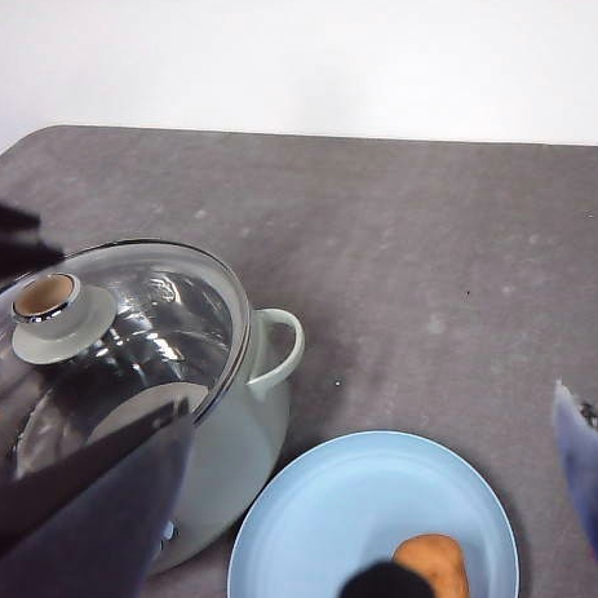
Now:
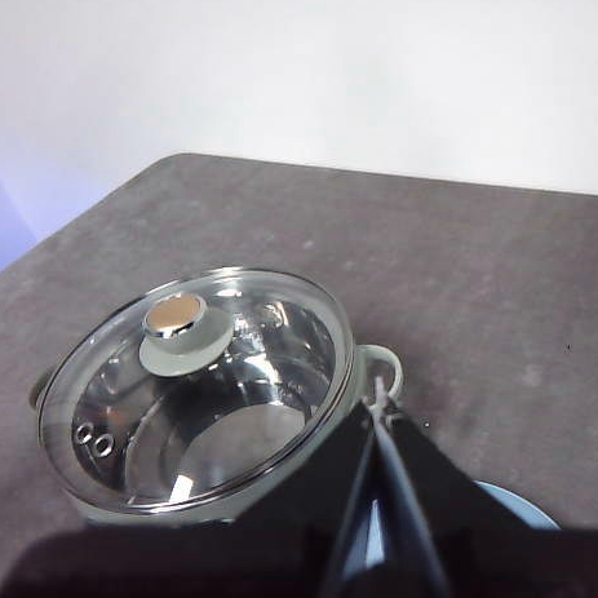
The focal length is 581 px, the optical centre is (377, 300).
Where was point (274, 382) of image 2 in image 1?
[174, 360]
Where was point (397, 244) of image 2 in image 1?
[294, 206]
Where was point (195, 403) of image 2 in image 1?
[89, 391]
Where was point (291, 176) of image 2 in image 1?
[176, 143]
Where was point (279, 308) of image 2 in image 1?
[168, 280]
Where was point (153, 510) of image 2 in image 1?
hidden
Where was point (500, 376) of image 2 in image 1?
[405, 328]
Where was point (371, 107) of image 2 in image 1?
[253, 64]
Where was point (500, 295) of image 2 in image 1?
[400, 248]
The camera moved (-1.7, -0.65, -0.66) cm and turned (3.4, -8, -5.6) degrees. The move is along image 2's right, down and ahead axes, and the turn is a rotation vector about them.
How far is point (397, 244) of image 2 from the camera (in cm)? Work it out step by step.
In image 1: (294, 206)
Lens distortion: small
Without the rotation = (294, 206) rotated by (-3.4, 8, 5.6) degrees = (384, 238)
Parallax in x = 384 - 397 = -13 px
Pixels from centre = 384 - 377 = 7 px
Depth = (focal length * move right - pixels from centre * move ahead) / parallax = (581 * (-1.7) - 7 * (-0.66)) / (-13) = (-987.7 - (-4.62)) / (-13) = -983.08 / (-13) = 75.6 cm
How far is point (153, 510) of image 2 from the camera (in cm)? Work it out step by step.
In image 1: hidden, so can't triangulate
Estimated depth ~ 36.0 cm
